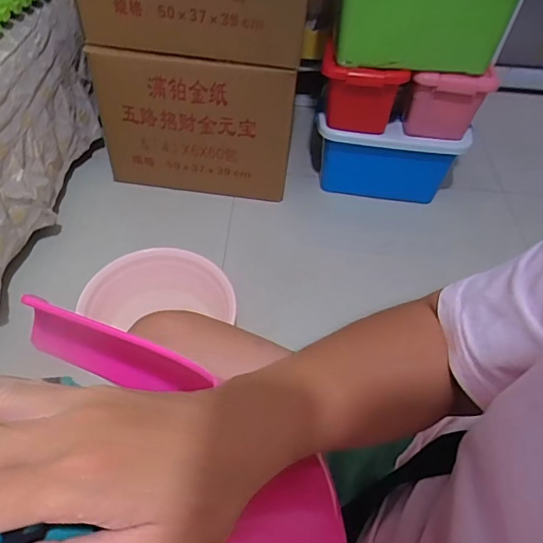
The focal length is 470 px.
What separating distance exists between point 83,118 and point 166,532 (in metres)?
1.412

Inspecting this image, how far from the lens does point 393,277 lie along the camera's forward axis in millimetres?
1521

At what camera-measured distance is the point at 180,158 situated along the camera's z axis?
127.5cm

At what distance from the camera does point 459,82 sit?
1.082m

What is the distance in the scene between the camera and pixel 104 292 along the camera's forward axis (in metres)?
1.018

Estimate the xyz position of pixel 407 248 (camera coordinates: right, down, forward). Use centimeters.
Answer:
(42.1, -7.4, 148.6)

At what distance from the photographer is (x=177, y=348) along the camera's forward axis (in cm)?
48.0

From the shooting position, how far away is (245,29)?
1.039m

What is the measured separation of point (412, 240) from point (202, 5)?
0.898 meters

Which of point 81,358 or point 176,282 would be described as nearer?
point 81,358

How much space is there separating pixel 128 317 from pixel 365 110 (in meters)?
0.787

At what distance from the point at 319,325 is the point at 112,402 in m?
1.330

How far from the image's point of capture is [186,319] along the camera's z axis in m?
0.536

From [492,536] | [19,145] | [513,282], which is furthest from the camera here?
[19,145]

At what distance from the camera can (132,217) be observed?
1.389 m

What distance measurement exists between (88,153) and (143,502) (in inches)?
56.05

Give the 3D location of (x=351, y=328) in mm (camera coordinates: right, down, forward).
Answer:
(55, 39, 334)

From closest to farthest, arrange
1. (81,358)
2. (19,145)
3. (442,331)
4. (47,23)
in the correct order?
(442,331), (81,358), (19,145), (47,23)

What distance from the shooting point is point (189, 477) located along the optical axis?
0.180 meters

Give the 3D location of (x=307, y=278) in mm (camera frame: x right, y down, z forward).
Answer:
(110, 20, 1458)

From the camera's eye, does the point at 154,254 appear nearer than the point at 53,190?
Yes

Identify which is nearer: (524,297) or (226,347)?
(524,297)

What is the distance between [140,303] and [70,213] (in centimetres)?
45.8
